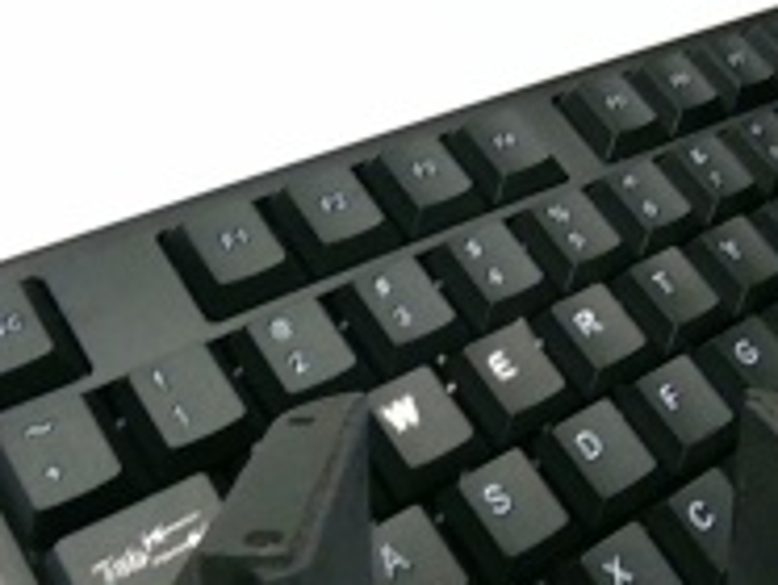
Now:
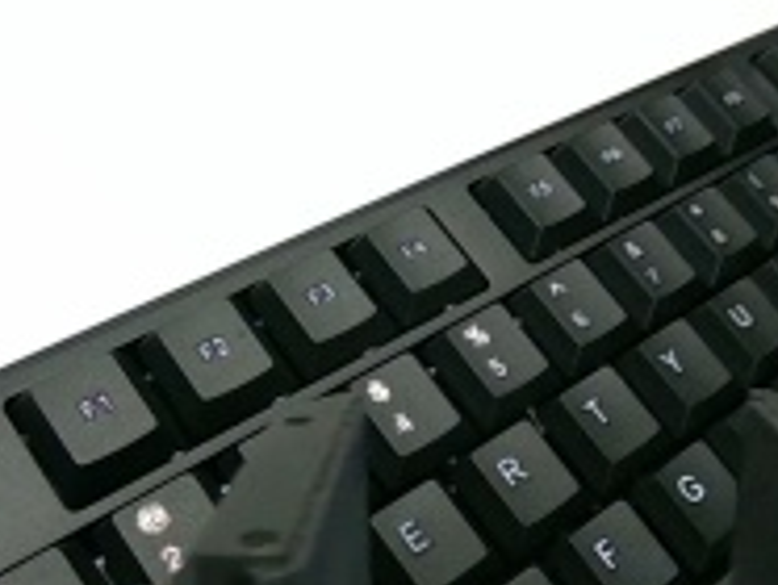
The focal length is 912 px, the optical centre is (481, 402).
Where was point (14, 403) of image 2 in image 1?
[166, 235]
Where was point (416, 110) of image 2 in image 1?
[503, 49]
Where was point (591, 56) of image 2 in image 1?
[662, 14]
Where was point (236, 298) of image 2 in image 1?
[354, 168]
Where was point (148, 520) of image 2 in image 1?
[278, 330]
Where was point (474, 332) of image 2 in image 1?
[557, 210]
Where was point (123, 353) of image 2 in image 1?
[259, 203]
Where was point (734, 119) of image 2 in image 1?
out of view
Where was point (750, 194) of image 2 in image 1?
out of view
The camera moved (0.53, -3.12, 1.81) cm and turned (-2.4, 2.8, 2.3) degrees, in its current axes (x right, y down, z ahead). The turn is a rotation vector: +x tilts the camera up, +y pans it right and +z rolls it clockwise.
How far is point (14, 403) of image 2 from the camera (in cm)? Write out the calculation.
Match in image 1: (166, 235)
Lens distortion: small
Corrected for the turn = (166, 235) rotated by (2.4, -2.8, -2.3) degrees = (105, 206)
Parallax in y = 206 − 403 = -197 px
Pixels from centre = 206 − 402 = -196 px
Depth = (focal length × move down − pixels from centre × move ahead) ÷ parallax = (912 × (-3.12) − (-196) × 1.81) ÷ (-197) = (-2845.44 − (-354.76)) ÷ (-197) = -2490.68 ÷ (-197) = 12.6 cm
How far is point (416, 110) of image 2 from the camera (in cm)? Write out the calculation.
Match in image 1: (503, 49)
Lens distortion: small
Corrected for the turn = (503, 49) rotated by (2.4, -2.8, -2.3) degrees = (443, 4)
Parallax in y = 4 − 110 = -106 px
Pixels from centre = 4 − 402 = -398 px
Depth = (focal length × move down − pixels from centre × move ahead) ÷ parallax = (912 × (-3.12) − (-398) × 1.81) ÷ (-106) = (-2845.44 − (-720.38)) ÷ (-106) = -2125.06 ÷ (-106) = 20.0 cm
